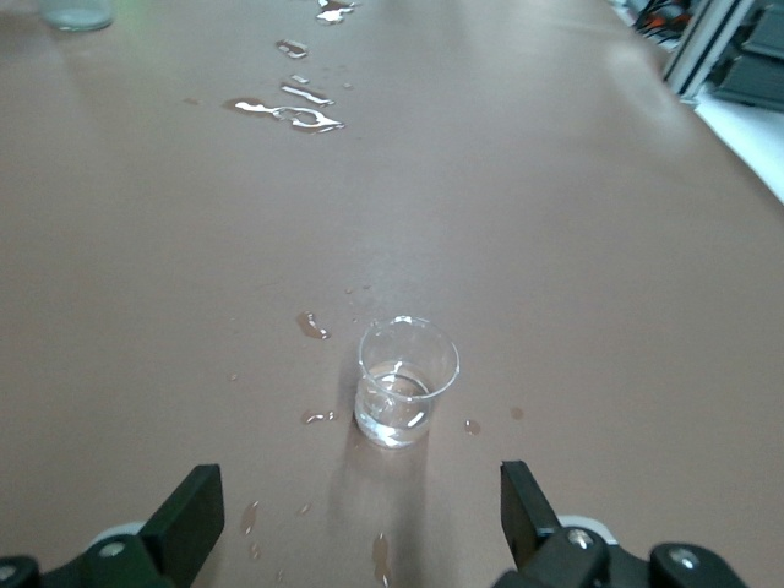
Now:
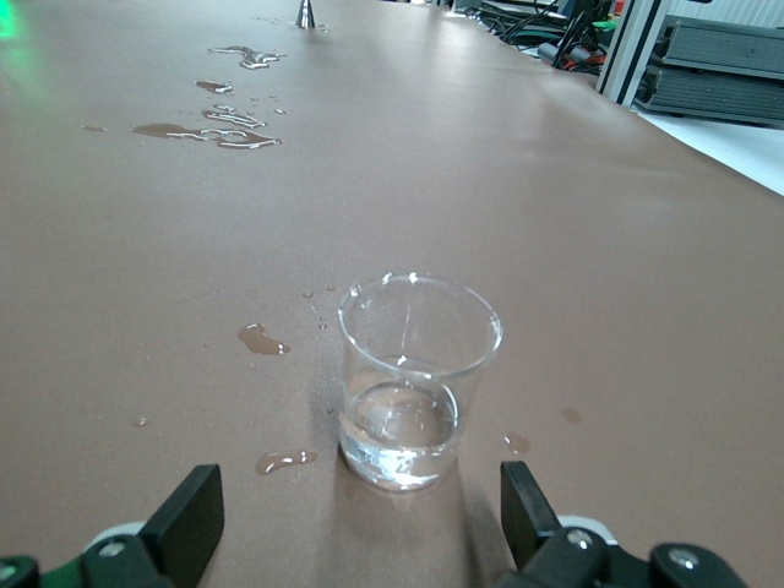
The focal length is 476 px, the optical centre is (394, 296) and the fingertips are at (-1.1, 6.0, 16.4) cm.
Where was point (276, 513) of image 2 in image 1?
[310, 449]
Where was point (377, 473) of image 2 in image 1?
[374, 435]
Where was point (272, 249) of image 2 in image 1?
[326, 245]
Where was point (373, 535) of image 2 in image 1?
[366, 472]
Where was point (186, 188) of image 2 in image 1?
[263, 175]
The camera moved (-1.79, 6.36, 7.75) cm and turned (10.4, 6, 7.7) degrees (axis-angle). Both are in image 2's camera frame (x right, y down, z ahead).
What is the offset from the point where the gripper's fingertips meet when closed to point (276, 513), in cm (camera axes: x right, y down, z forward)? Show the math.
In image 1: (310, 449)
Lens distortion: small
Without the rotation = (310, 449) rotated by (-10.4, -6, -7.7) degrees = (278, 571)
Parallax in y = 571 - 513 = 58 px
Pixels from centre = 571 - 296 = 275 px
Depth = (focal length * move down - pixels from centre * move ahead) / parallax = (476 * 6.36 - 275 * 7.75) / 58 = (3027.36 - 2131.25) / 58 = 896.11 / 58 = 15.5 cm
Right of the camera = (x - centre x) * depth / focal length = (276 - 394) * 15.5 / 476 = -3.8 cm
Down from the camera = (y - centre y) * depth / focal length = (513 - 296) * 15.5 / 476 = 7.1 cm
From the fingertips = (right, down, depth) - fingertips = (-3.8, 7.1, 15.5) - (-1.1, 6.0, 16.4) = (-2.7, 1.1, -0.9) cm
Would the fingertips close on that exact spot? maybe
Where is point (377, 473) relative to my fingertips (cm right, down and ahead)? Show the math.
In image 1: (374, 435)
Lens distortion: small
Without the rotation = (374, 435) rotated by (-10.4, -6, -7.7) degrees = (347, 542)
Parallax in y = 542 - 473 = 69 px
Pixels from centre = 542 - 296 = 246 px
Depth = (focal length * move down - pixels from centre * move ahead) / parallax = (476 * 6.36 - 246 * 7.75) / 69 = (3027.36 - 1906.5) / 69 = 1120.86 / 69 = 16.2 cm
Right of the camera = (x - centre x) * depth / focal length = (377 - 394) * 16.2 / 476 = -0.6 cm
Down from the camera = (y - centre y) * depth / focal length = (473 - 296) * 16.2 / 476 = 6.0 cm
From the fingertips = (right, down, depth) - fingertips = (-0.6, 6.0, 16.2) - (-1.1, 6.0, 16.4) = (0.5, 0.0, -0.2) cm
Would the fingertips close on that exact spot? yes
